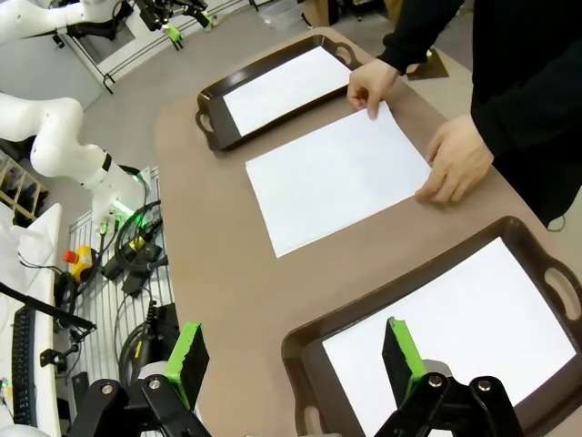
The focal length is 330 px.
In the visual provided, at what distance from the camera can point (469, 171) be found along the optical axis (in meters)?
0.41

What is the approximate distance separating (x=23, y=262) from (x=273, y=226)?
893 mm

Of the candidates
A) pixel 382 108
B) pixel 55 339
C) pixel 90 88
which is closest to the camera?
pixel 382 108

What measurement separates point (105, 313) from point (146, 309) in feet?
0.55

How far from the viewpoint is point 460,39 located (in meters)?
2.04

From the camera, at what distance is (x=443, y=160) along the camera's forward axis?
1.361 ft

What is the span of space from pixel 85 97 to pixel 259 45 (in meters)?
3.02

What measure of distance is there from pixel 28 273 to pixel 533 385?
4.223 feet

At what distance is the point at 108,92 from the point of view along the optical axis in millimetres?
4092

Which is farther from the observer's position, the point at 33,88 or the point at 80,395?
the point at 33,88

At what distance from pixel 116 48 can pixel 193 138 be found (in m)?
4.62

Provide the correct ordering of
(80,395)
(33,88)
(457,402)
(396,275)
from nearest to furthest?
1. (457,402)
2. (396,275)
3. (80,395)
4. (33,88)

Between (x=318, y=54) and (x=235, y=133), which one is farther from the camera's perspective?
(x=318, y=54)

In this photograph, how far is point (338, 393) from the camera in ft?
1.26

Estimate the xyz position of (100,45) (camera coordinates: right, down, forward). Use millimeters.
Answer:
(-2854, -2724, 3744)

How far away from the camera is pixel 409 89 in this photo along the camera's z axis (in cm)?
62.3

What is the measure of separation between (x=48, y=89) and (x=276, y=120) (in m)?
4.98

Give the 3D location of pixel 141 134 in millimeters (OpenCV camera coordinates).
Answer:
(-1489, -936, 2919)

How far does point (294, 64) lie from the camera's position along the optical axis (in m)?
0.79

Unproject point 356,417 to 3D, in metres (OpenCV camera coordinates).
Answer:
(0.081, 0.236, 0.361)

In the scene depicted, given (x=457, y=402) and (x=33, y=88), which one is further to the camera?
(x=33, y=88)

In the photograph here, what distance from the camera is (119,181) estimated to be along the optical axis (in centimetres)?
84.7

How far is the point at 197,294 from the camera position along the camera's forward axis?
0.54 meters
